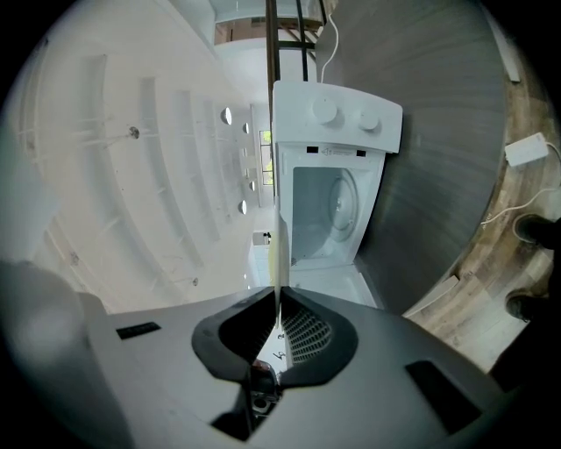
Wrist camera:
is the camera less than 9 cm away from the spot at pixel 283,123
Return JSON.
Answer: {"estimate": false}
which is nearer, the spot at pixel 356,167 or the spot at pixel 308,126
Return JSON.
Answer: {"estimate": "spot at pixel 308,126"}
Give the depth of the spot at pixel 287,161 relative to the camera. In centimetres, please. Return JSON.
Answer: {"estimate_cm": 23.6}
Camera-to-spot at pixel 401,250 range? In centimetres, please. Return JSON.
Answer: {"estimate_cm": 23.3}
